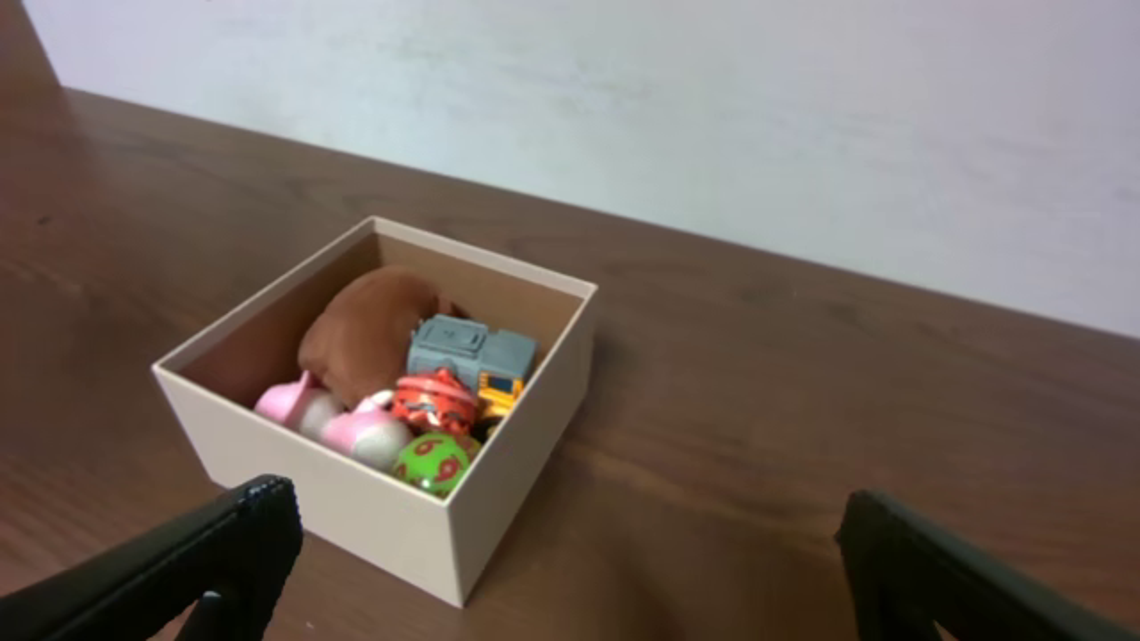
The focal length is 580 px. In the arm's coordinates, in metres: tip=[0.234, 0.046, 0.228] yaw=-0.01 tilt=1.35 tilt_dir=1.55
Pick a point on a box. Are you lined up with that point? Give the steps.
Box: at (424, 536)
Spot straight below the gripper: below the image
Offset right in the image ≈ -0.065 m
Offset up in the image ≈ 0.103 m
Image right, in the arm's axes = (cos(yaw), sin(yaw)) = (cos(-0.01), sin(-0.01)) = (1.000, -0.010)
Image up, in the arm's axes = (-sin(yaw), cos(yaw)) = (0.010, 1.000)
Move = offset right * image right + offset up * image up = -0.065 * (1.000, -0.010) + 0.103 * (0.010, 1.000) = (-0.064, 0.104) m
Goal = tip + move = (0.234, 0.046) + (-0.064, 0.104) = (0.170, 0.150) m
Length of the move = sqrt((-0.064)^2 + 0.104^2) = 0.122 m
Lined up (within 0.02 m)? 0.122 >= 0.02, so no
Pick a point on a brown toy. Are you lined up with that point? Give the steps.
Brown toy: at (358, 339)
Spot straight below the gripper: below the image
Offset right in the image ≈ -0.127 m
Offset up in the image ≈ 0.226 m
Image right, in the arm's axes = (cos(yaw), sin(yaw)) = (cos(-0.01), sin(-0.01)) = (1.000, -0.010)
Image up, in the arm's axes = (-sin(yaw), cos(yaw)) = (0.010, 1.000)
Move = offset right * image right + offset up * image up = -0.127 * (1.000, -0.010) + 0.226 * (0.010, 1.000) = (-0.125, 0.227) m
Goal = tip + move = (0.234, 0.046) + (-0.125, 0.227) = (0.109, 0.273) m
Length of the move = sqrt((-0.125)^2 + 0.227^2) = 0.259 m
Lined up (within 0.02 m)? 0.259 >= 0.02, so no
